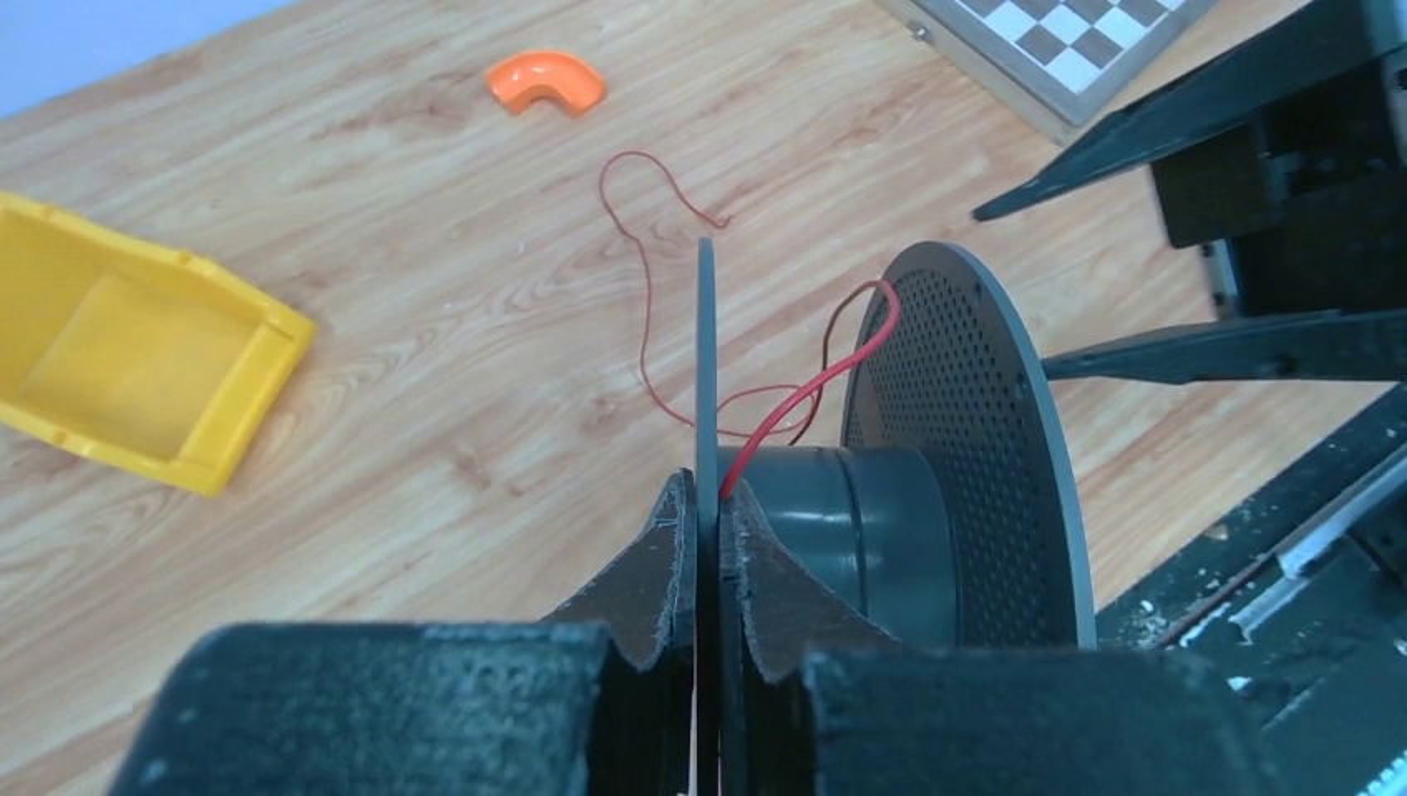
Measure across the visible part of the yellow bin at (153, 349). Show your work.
Real size ≈ 12.3 cm
Edge pixels: (91, 458), (162, 248)
Apparent size = sqrt((162 - 91)^2 + (458 - 248)^2) = 222 px
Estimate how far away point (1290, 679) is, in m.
0.42
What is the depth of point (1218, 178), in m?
0.25
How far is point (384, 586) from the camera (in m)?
0.43
